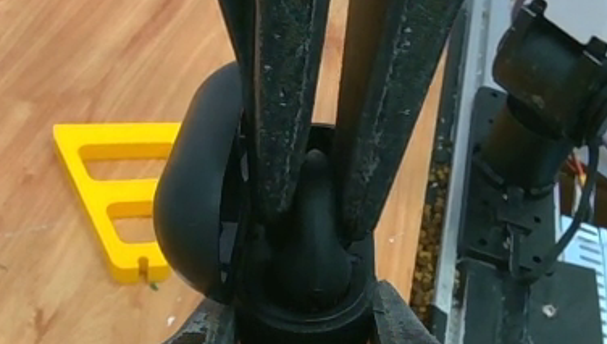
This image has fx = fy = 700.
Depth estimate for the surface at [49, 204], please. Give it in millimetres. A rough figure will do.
444 millimeters.
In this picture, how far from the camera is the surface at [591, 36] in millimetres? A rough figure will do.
427 millimeters.
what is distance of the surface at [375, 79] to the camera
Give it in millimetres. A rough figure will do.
101 millimeters.
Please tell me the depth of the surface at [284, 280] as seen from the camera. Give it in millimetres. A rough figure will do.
112 millimeters.
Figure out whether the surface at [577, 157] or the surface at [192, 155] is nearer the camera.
The surface at [192, 155].
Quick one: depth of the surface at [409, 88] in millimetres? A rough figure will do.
102 millimeters.
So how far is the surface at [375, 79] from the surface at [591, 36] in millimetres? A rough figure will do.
372 millimeters.
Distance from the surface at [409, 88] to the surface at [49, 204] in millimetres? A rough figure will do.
386 millimeters.
